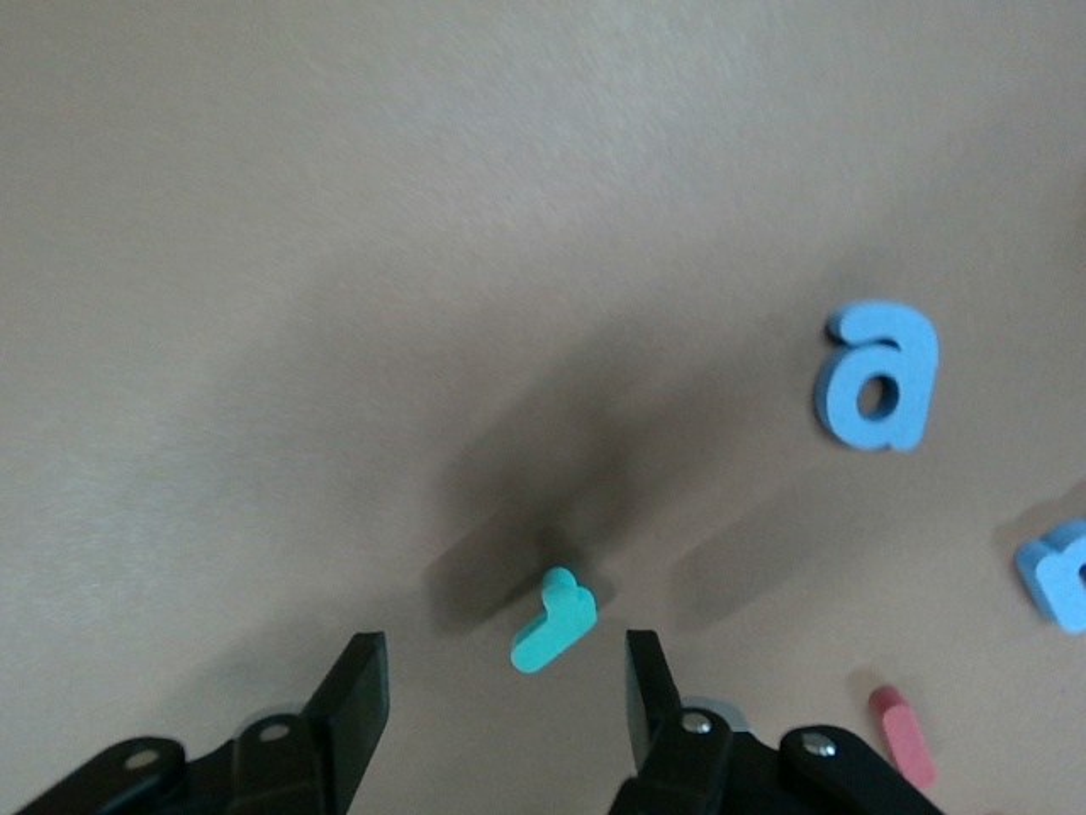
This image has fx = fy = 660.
**Question:** What would you say the width of the blue letter is, in meters?
**Answer:** 0.025 m

**Question:** How far off is the blue letter from whoever took this picture, in meters?
**Answer:** 0.156 m

